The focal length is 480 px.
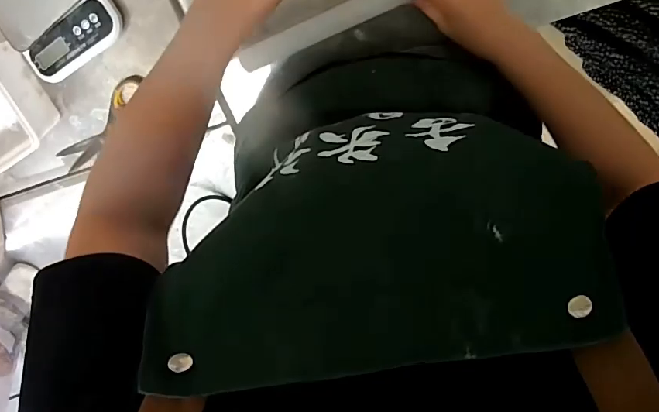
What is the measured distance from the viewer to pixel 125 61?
0.506 meters

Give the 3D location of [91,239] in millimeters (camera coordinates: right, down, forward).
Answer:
(-187, 31, 346)

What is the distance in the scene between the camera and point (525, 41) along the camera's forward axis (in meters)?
0.393

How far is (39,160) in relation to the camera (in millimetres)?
602

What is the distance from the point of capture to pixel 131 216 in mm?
362

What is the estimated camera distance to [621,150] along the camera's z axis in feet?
1.159

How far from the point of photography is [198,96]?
0.350 m

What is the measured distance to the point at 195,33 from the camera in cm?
32.7

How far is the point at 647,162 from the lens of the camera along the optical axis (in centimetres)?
34.8

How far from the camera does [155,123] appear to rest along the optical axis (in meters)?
0.340
